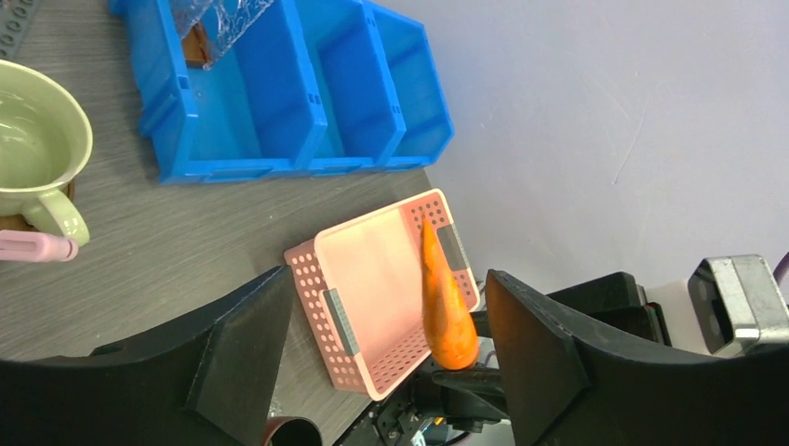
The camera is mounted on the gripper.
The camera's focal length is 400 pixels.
Is the green mug still farther away than 300 millimeters along the line the tool tip is pointing?
no
How much distance separates the camera from the pink toothbrush, in mm?
202
left/right distance from the fingertips to the green mug
Answer in mm.
left 256
